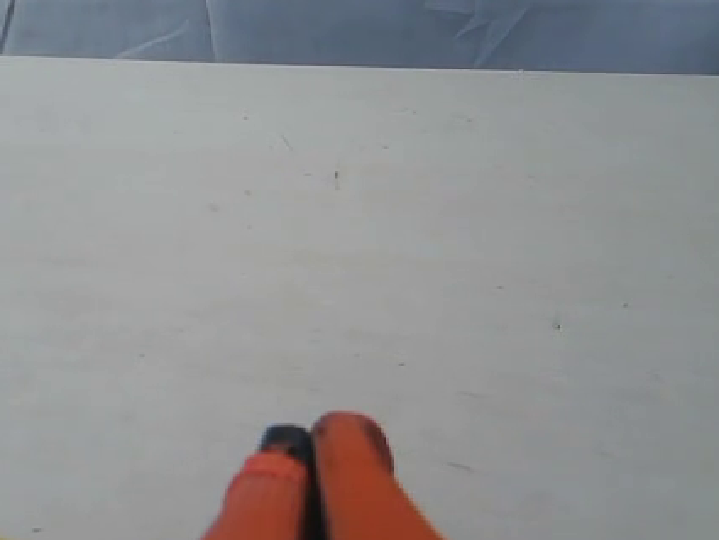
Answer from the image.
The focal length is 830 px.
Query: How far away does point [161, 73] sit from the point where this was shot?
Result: ~0.67 metres
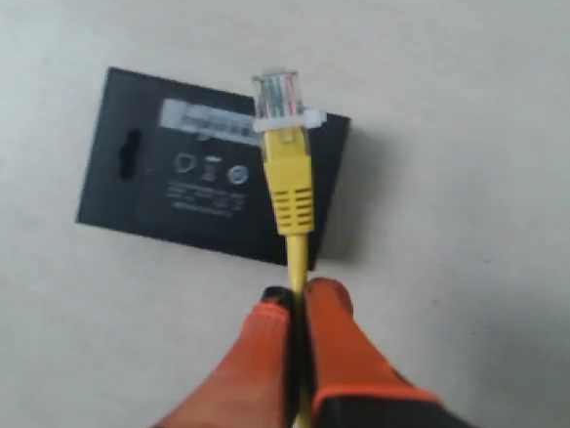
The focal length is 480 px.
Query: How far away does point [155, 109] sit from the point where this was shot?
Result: ~0.16 metres
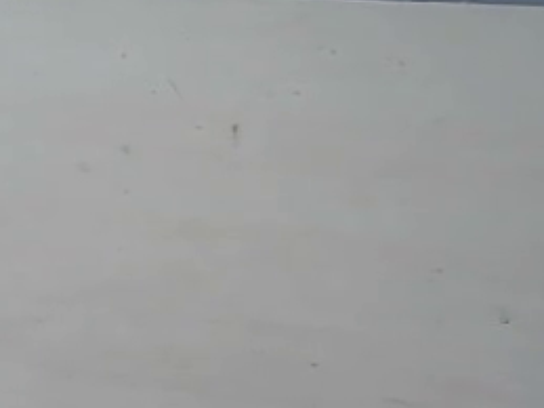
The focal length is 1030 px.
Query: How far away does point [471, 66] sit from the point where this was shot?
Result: ~0.60 metres
